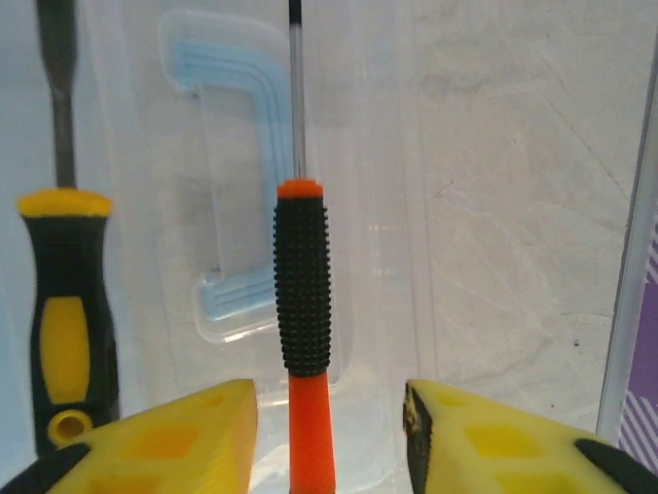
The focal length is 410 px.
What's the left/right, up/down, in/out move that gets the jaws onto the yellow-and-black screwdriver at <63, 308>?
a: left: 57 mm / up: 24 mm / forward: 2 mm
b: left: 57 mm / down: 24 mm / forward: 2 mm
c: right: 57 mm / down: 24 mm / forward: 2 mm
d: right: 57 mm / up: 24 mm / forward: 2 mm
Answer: a
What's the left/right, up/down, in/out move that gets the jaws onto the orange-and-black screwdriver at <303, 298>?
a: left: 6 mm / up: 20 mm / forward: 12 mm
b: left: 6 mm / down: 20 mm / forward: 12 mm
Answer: a
